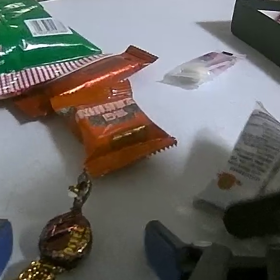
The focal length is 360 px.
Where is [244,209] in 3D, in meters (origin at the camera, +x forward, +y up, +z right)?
(0.154, -0.031, 0.048)

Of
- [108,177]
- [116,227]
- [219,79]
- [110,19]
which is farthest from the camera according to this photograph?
[110,19]

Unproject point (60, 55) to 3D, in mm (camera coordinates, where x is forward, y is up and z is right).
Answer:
(222, 55, -50)

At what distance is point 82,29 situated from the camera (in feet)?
1.14

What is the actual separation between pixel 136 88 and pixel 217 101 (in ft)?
0.21

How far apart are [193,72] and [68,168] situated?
0.14 metres

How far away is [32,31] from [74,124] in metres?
0.07

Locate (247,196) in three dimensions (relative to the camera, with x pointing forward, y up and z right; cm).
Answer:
(17.1, -2.8, 5.4)

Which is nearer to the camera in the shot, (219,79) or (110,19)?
(219,79)

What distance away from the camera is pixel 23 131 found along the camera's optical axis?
21.7cm

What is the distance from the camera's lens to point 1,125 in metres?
0.22

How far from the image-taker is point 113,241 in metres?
0.17

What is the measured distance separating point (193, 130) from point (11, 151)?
0.12m

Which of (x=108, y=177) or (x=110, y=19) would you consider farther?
(x=110, y=19)

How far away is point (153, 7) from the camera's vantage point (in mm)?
421

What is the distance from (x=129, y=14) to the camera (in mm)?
393

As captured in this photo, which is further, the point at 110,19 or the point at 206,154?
the point at 110,19

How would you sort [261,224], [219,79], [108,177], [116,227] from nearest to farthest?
1. [261,224]
2. [116,227]
3. [108,177]
4. [219,79]

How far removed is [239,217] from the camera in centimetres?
15.7

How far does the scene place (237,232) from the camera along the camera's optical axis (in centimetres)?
16.1

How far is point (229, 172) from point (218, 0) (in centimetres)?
38.8

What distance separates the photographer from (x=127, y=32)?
13.89 inches

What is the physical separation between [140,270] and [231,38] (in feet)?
0.99
